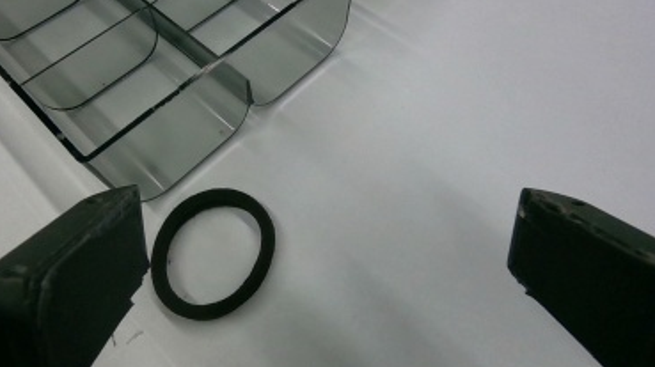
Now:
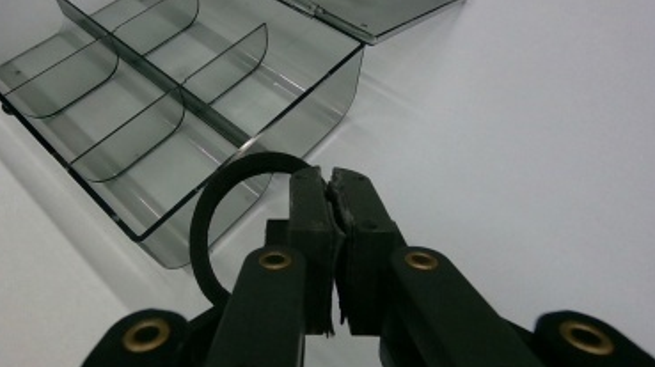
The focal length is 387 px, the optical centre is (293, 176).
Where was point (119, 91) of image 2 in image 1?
[88, 16]
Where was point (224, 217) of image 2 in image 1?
[193, 148]
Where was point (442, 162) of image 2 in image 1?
[439, 102]
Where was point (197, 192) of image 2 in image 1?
[156, 111]
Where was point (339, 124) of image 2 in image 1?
[328, 58]
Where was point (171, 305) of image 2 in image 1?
hidden
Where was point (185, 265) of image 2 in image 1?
[150, 199]
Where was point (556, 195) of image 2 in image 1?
[560, 142]
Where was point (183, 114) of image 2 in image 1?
[156, 40]
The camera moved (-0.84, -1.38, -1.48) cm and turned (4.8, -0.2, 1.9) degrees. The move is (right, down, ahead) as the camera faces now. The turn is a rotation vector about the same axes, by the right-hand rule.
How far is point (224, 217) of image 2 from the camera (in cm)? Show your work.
Match in image 1: (193, 148)
Lens distortion: small
Corrected for the turn = (193, 148) rotated by (-4.8, 0.2, -1.9) degrees = (194, 184)
Parallax in y = 184 - 217 = -33 px
Pixels from centre = 184 - 176 = 8 px
Depth = (focal length × move down - pixels from centre × move ahead) / parallax = (387 × (-1.38) - 8 × (-1.48)) / (-33) = (-534.06 - (-11.84)) / (-33) = -522.22 / (-33) = 15.8 cm
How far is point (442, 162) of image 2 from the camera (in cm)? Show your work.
Match in image 1: (439, 102)
Lens distortion: small
Corrected for the turn = (439, 102) rotated by (-4.8, 0.2, -1.9) degrees = (437, 130)
Parallax in y = 130 - 162 = -32 px
Pixels from centre = 130 - 176 = -46 px
Depth = (focal length × move down - pixels from centre × move ahead) / parallax = (387 × (-1.38) - (-46) × (-1.48)) / (-32) = (-534.06 - 68.08) / (-32) = -602.14 / (-32) = 18.8 cm
